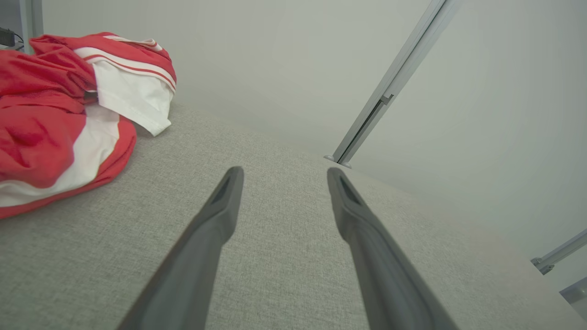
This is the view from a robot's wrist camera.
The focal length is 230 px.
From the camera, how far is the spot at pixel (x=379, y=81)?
The spot at pixel (x=379, y=81) sits about 0.647 meters away.
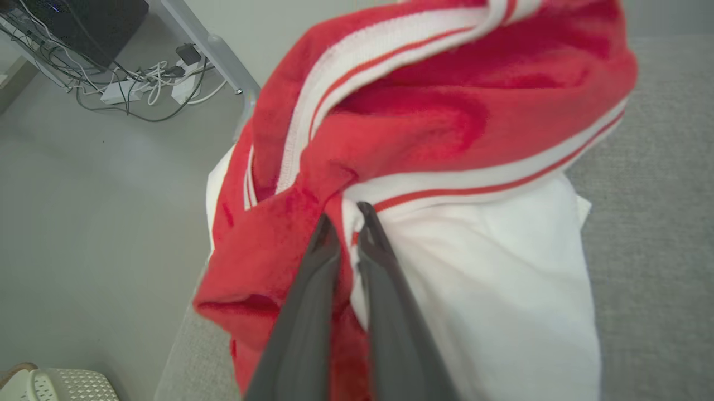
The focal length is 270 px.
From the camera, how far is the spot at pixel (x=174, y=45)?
The spot at pixel (x=174, y=45) sits about 1.254 meters away.
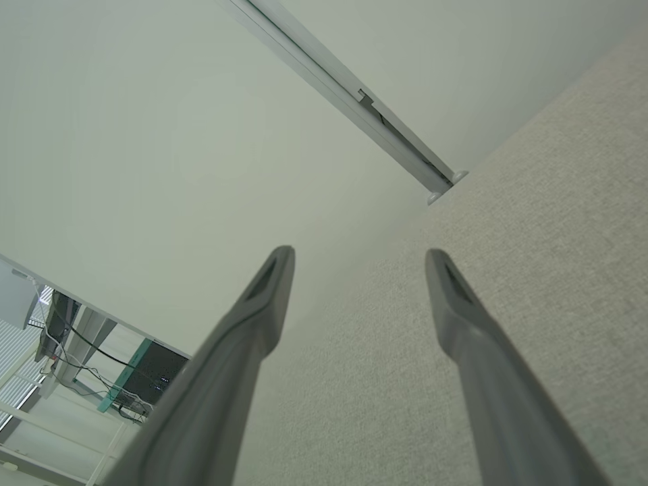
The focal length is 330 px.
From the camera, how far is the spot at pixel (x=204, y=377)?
The spot at pixel (x=204, y=377) sits about 0.067 meters away.
